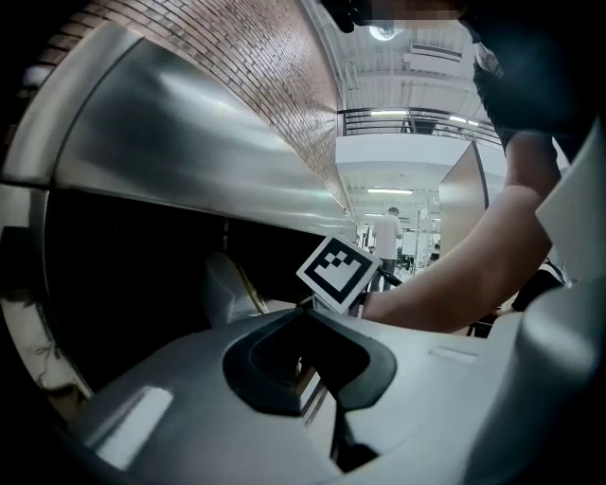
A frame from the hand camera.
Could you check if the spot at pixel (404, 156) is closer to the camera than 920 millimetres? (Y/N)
N.

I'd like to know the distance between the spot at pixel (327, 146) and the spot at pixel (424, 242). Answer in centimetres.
251.2 centimetres.

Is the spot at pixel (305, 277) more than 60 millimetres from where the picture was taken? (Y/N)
Y.

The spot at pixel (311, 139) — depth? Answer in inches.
54.6 inches.

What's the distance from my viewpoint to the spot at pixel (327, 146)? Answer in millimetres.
1931 millimetres.

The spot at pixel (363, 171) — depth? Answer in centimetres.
271.5 centimetres.

